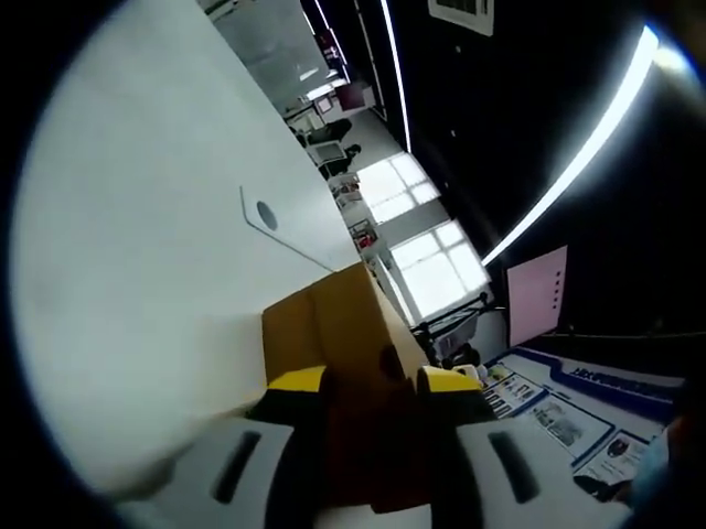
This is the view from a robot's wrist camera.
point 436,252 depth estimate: 5148 millimetres
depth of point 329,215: 829 millimetres
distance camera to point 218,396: 114 millimetres
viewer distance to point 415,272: 5135 millimetres
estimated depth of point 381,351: 116 millimetres
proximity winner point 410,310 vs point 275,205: point 275,205
